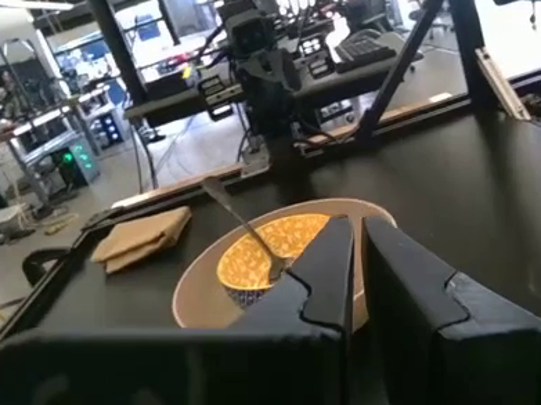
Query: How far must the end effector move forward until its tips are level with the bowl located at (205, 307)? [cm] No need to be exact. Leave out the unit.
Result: 25
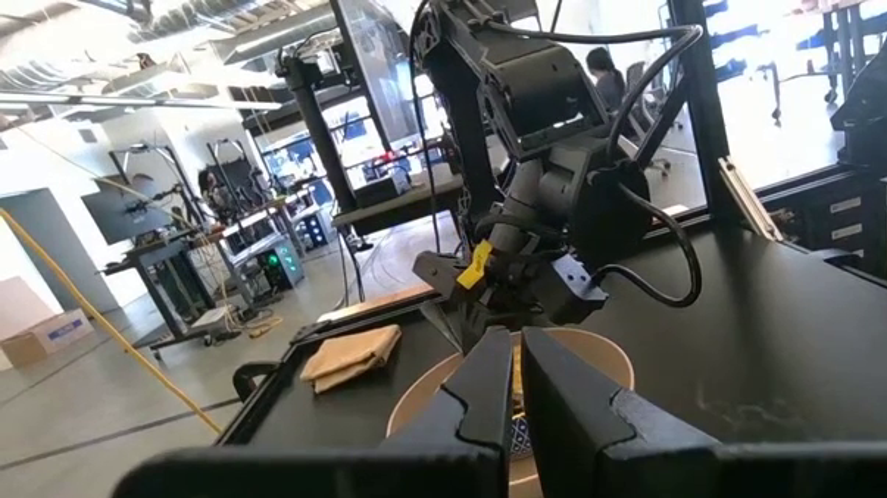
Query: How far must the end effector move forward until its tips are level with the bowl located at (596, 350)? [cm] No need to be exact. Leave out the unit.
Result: 28
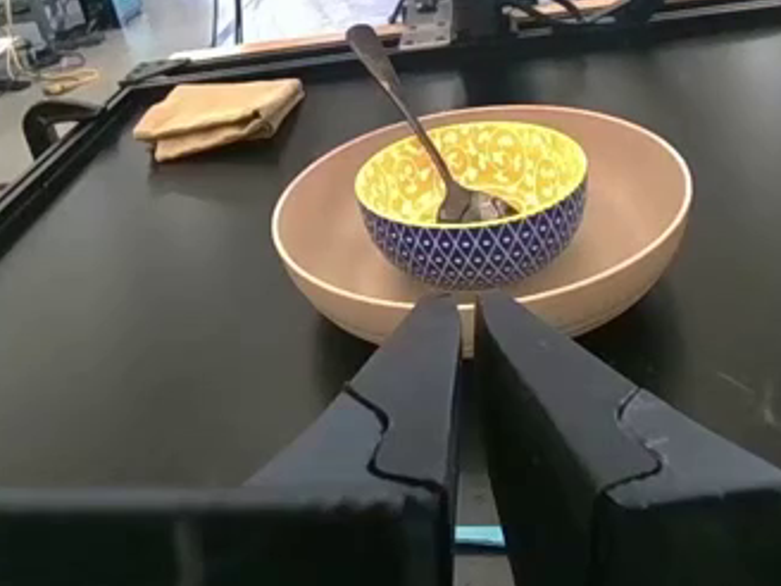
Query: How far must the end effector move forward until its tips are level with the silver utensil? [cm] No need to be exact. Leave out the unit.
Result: 30
